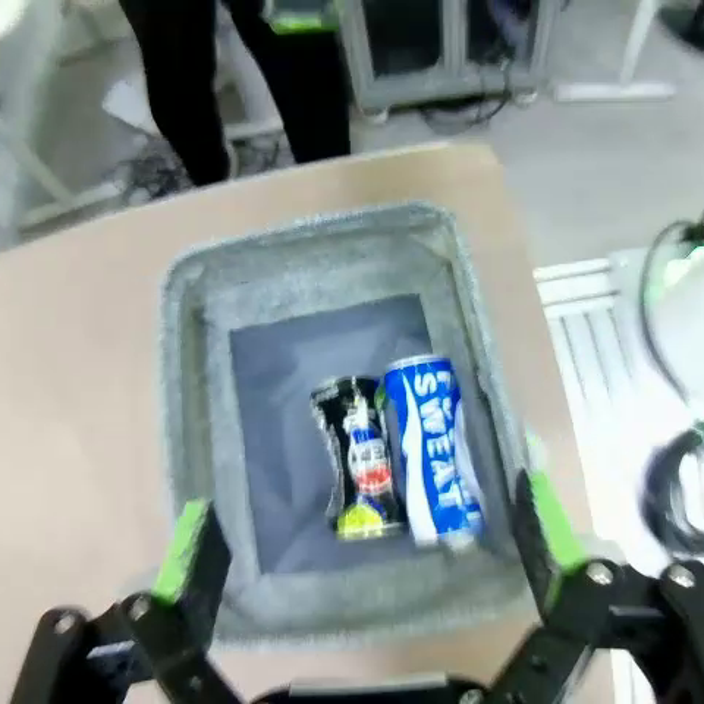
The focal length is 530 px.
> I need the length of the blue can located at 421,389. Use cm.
My estimate is 12.9 centimetres.
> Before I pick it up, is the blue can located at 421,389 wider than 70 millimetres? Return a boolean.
false
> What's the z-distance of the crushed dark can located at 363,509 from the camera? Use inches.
13.2 inches from the camera.
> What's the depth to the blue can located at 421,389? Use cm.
Approximately 35.7 centimetres.
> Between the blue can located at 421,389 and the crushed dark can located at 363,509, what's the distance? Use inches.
Around 3.5 inches.
